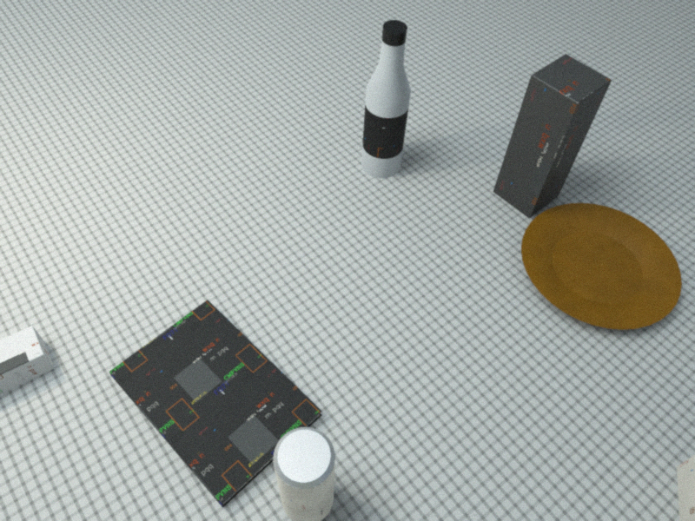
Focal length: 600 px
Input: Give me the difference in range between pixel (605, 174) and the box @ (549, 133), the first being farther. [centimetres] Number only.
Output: 16.8
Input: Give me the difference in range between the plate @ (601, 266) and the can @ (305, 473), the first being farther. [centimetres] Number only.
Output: 30.4
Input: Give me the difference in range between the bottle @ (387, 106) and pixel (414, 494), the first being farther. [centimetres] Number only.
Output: 16.4
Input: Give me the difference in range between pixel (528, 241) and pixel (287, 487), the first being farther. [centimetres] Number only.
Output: 30.5
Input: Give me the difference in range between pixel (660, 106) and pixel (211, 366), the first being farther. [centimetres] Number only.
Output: 32.7
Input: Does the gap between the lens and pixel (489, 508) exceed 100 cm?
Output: No
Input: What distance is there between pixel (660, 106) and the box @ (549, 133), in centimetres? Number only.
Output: 40.4
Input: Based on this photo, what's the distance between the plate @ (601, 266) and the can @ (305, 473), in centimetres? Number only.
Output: 51.4
